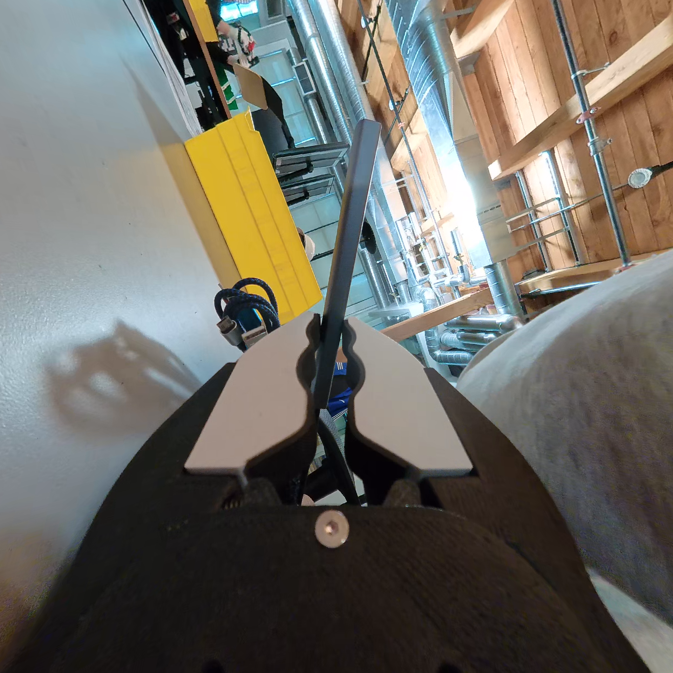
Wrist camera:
The distance between the camera and the thin dark flat panel at (352,232) comes out to 0.116 meters.
Between the yellow bin at (251,218) and the white bench at (90,218), the one that comes first in depth is the white bench.
The z-distance from the camera to the spot at (140,302) is 0.127 meters.
The spot at (488,87) is at a depth of 2.960 meters.
